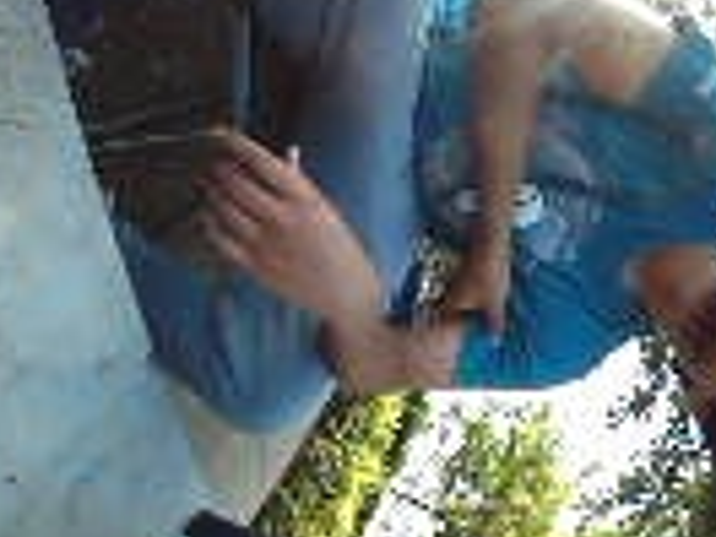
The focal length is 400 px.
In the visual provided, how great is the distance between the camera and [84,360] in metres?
0.26

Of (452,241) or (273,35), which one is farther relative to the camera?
(452,241)

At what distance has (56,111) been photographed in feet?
0.58

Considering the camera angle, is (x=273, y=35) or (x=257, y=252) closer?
(x=257, y=252)

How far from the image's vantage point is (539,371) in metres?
0.56

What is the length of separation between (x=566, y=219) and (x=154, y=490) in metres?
0.63

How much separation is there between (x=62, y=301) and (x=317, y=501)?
4149mm

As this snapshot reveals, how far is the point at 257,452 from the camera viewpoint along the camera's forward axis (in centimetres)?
250.3

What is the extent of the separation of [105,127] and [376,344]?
2.356 feet

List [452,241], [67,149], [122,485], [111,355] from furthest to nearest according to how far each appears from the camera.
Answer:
[452,241] → [122,485] → [111,355] → [67,149]

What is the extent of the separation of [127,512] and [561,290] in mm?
619

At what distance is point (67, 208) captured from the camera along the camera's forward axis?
8.05 inches

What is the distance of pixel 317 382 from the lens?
49.5cm

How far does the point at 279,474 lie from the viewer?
3.36m

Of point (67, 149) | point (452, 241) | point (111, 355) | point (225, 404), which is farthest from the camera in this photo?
point (452, 241)

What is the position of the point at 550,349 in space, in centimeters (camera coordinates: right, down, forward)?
(26.5, 10.3, 54.5)

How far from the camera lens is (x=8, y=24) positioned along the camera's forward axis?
0.423 ft

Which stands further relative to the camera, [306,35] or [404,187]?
[404,187]

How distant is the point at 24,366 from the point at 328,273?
247 mm

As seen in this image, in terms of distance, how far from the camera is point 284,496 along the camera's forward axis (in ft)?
12.14

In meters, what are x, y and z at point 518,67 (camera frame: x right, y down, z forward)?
(0.187, -0.218, 0.434)

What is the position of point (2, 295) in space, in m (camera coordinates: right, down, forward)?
(-0.197, 0.012, 0.171)

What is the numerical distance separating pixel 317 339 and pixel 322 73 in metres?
0.30
